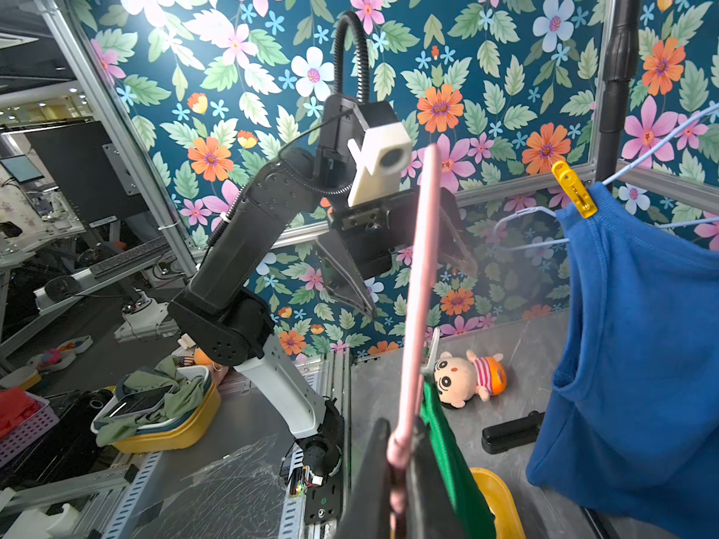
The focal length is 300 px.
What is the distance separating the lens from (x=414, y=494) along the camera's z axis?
63mm

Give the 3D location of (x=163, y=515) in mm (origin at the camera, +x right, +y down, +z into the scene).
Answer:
(-402, 477, 688)

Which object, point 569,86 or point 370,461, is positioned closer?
point 370,461

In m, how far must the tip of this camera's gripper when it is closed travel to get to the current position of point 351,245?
0.215

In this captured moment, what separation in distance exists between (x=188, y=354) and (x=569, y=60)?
1.203m

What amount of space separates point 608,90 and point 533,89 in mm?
346

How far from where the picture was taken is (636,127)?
1.847 feet

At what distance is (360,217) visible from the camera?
28.6cm

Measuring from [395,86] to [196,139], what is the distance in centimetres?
43.2

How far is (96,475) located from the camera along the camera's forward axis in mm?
797

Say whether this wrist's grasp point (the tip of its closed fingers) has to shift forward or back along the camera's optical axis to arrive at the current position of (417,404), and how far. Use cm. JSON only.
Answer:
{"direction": "back", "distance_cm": 2.4}

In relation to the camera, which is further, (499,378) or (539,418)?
(499,378)

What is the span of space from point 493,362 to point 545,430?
0.264 meters

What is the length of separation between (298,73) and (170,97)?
25.6 cm

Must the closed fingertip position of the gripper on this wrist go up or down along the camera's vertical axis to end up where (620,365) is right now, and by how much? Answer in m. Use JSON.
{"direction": "down", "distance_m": 0.047}

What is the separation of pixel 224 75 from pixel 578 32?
718 mm

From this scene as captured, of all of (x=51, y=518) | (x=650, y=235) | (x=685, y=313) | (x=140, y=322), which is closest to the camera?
(x=650, y=235)

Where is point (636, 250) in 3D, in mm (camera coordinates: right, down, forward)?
(255, -16, 252)

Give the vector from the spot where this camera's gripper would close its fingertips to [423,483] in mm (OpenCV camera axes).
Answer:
(3, -6, -32)

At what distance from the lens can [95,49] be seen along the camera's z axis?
598 mm

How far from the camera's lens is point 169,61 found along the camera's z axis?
607 millimetres

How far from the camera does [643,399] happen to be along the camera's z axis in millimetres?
305

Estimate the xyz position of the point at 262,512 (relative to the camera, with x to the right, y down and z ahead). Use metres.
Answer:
(-0.187, 0.449, 0.634)

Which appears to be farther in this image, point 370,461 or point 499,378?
point 499,378

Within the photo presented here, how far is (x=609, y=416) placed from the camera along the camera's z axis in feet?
1.042

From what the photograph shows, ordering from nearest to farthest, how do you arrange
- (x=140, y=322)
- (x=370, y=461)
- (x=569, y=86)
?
(x=370, y=461)
(x=569, y=86)
(x=140, y=322)

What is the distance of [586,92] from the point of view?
0.612 meters
